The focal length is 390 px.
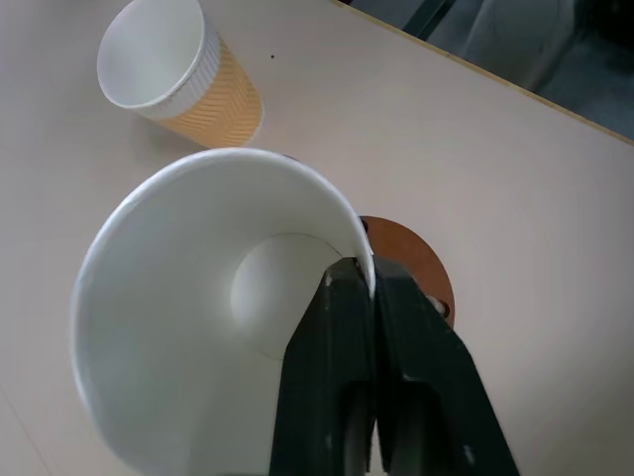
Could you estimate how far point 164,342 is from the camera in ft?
0.35

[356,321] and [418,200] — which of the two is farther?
[418,200]

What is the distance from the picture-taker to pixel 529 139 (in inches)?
8.65

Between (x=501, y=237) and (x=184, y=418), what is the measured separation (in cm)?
18.1

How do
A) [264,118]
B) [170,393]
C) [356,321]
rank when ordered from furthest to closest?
[264,118], [170,393], [356,321]

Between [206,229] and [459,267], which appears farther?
[459,267]

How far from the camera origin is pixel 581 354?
19.1 cm

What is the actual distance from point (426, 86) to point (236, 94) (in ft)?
0.39

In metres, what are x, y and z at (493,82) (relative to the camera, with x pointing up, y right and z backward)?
(0.094, 0.106, -0.232)

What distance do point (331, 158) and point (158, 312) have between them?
0.17 metres

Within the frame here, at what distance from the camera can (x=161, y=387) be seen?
0.325 feet

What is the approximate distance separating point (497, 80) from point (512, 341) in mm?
151

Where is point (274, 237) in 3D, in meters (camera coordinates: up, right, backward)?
(0.001, -0.016, -0.152)

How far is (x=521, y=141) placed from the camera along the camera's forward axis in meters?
0.22

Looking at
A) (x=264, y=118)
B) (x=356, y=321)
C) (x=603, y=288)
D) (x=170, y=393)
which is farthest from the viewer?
(x=264, y=118)

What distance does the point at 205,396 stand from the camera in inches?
4.45

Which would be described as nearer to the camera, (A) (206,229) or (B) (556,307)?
(A) (206,229)

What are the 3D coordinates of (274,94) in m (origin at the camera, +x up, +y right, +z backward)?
(0.100, -0.029, -0.268)

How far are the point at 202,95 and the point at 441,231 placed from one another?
15.5 cm

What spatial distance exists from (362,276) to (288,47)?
9.50 inches

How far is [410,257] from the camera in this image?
0.21m

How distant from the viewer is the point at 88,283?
0.269 feet

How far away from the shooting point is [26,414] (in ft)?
0.92
